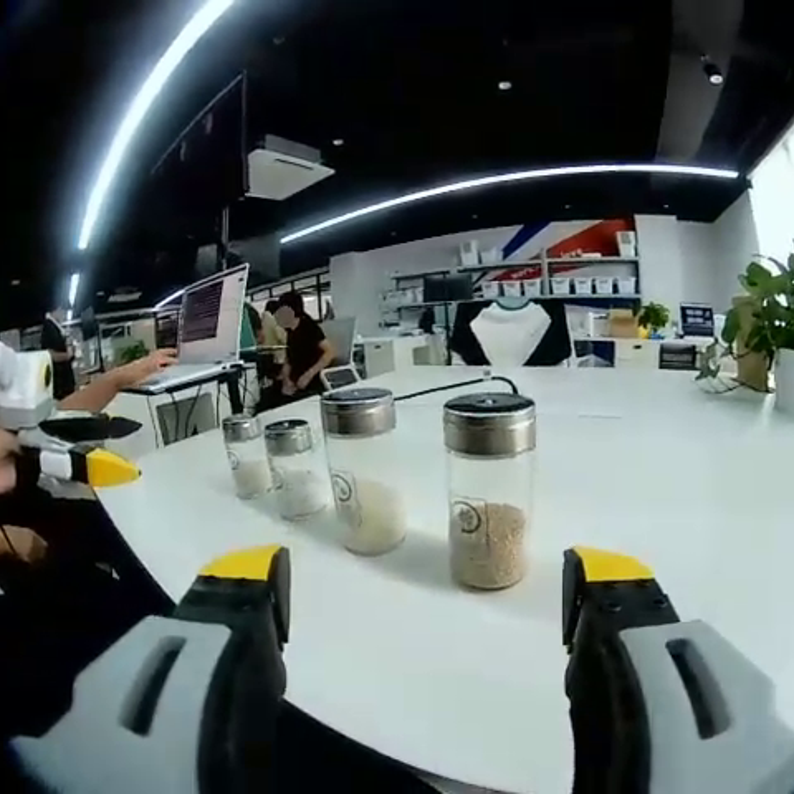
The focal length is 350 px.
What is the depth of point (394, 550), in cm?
25.4
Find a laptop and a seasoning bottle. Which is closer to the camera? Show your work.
Laptop: at (210, 305), depth ≈ 78.0 cm
Seasoning bottle: at (490, 429), depth ≈ 17.3 cm
Comparison: 17.3 < 78.0
Answer: seasoning bottle
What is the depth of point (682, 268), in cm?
365.5
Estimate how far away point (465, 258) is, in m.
5.23
